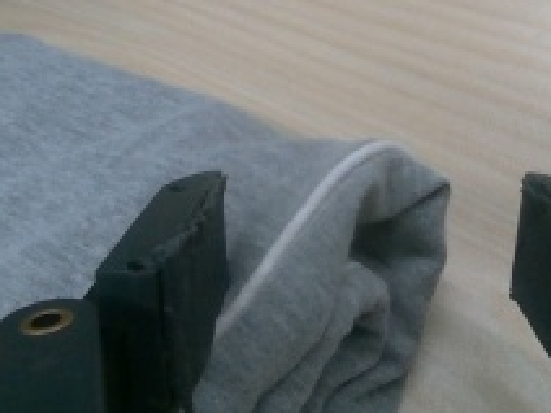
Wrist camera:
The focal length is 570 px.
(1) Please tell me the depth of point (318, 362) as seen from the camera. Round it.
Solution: 9 cm.
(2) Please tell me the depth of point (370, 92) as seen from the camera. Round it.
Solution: 18 cm.
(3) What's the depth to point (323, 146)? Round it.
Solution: 12 cm.
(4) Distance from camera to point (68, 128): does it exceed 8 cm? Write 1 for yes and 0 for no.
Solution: 1
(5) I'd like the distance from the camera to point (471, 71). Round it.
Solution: 17 cm.
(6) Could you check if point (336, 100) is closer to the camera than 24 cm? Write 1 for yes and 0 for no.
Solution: 1
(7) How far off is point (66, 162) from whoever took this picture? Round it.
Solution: 15 cm.
